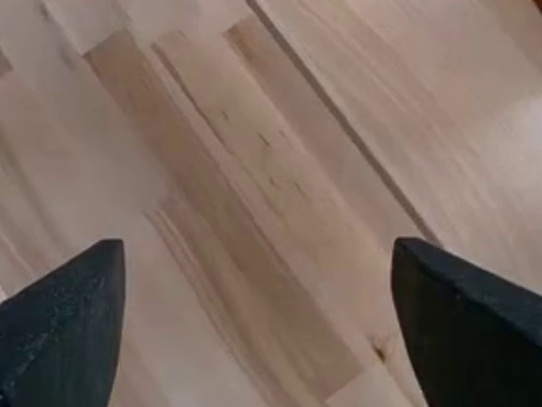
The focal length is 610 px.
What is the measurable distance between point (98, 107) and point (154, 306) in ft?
0.466

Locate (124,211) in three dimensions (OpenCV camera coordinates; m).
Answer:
(-0.100, 0.005, 0.408)

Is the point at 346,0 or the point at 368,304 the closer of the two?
the point at 346,0

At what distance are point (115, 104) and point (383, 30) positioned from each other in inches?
8.10

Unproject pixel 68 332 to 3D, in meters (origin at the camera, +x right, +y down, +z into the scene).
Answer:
(-0.025, 0.016, 0.075)

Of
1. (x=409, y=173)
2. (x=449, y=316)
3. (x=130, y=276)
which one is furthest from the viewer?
(x=130, y=276)

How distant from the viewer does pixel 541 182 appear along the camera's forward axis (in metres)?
0.289

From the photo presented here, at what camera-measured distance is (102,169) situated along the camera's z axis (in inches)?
16.10

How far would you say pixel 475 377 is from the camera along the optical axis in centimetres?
8.3

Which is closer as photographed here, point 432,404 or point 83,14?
point 432,404

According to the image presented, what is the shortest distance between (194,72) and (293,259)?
0.148 meters

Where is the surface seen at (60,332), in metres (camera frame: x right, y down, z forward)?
(-0.025, 0.016, 0.072)

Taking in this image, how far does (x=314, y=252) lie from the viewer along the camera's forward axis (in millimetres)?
423

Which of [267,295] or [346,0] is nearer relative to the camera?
[346,0]

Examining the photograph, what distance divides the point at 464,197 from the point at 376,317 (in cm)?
16.2

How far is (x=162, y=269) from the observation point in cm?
40.8

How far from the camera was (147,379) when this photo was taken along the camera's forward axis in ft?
1.311

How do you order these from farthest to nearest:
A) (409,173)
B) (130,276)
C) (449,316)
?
(130,276) → (409,173) → (449,316)

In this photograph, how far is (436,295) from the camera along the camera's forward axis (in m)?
0.092

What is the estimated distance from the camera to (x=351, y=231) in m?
0.428

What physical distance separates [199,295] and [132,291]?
0.148ft

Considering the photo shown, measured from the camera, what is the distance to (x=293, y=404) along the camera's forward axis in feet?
1.348

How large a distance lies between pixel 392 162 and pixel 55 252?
23.7 centimetres
